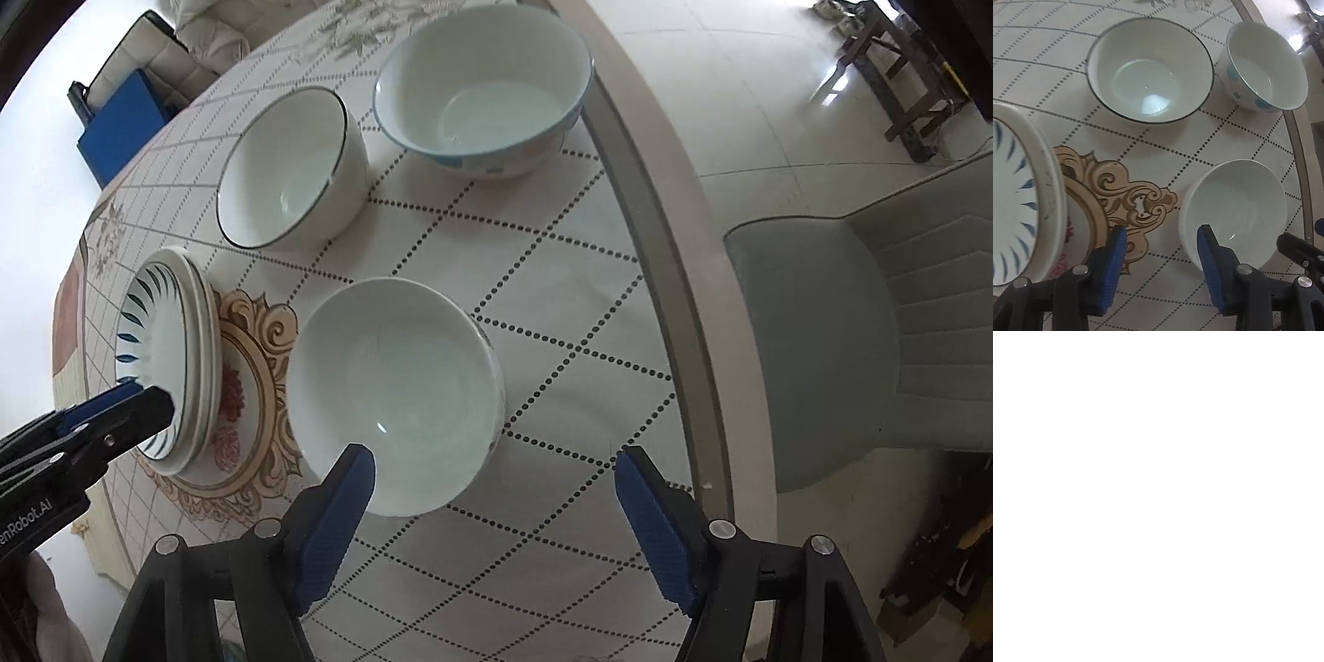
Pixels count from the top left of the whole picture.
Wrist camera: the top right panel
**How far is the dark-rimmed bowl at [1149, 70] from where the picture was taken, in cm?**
22.1 cm

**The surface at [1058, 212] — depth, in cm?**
15.7 cm

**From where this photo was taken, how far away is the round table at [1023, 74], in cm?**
19.7 cm

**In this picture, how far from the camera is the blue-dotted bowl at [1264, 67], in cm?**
24.2 cm

